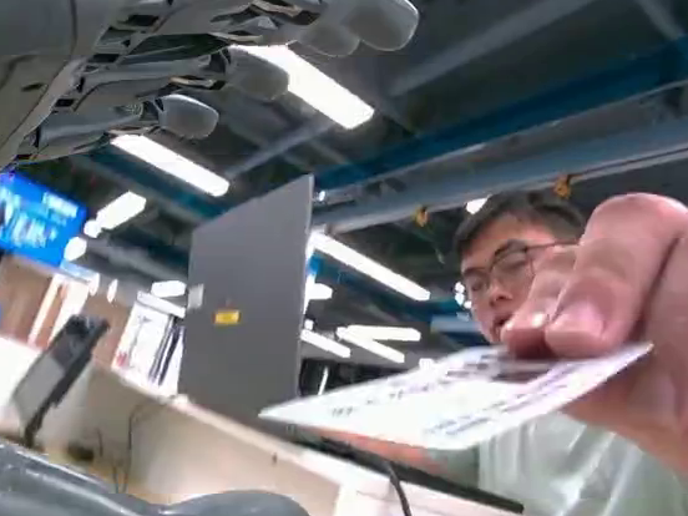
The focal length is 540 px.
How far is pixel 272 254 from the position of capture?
561 mm

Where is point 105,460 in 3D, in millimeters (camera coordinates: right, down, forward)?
(-611, 519, 1294)

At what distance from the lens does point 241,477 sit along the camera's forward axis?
2.858ft

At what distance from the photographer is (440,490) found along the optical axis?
1.500ft

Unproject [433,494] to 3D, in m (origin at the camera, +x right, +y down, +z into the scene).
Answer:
(0.074, 0.198, 0.449)

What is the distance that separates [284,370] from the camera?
1.675 ft

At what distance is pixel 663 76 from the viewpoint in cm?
226.5

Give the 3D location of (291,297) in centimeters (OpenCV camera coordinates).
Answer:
(-5.2, 3.8, 51.7)

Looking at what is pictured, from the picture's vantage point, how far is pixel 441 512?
450 mm

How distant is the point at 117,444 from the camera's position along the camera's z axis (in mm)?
1358

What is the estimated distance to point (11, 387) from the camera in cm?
132.3

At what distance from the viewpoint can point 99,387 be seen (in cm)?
137.7
